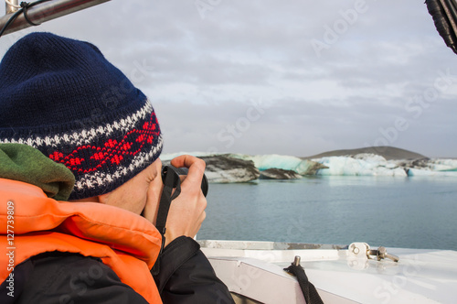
1. How far does the camera @ x=185, y=172 lie from the point of view of this shot? A rough figure will do.
94 centimeters
2. Let me check the distance from the camera strap @ x=164, y=207 to the camera @ x=185, y=172. A rough figure will do.
12 centimeters
3. What's the distance to pixel x=161, y=189 from the camera position? A rough figure will do.
86 centimeters
